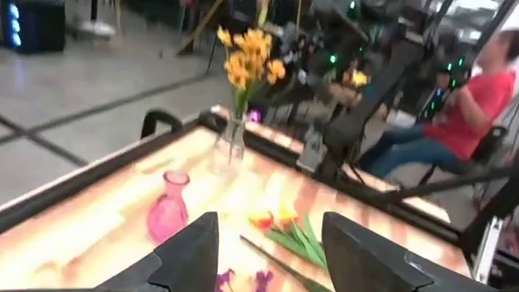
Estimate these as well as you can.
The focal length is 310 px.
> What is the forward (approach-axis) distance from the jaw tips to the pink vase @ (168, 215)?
around 293 millimeters
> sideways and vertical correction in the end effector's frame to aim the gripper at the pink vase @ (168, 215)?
left by 116 millimeters / down by 149 millimeters
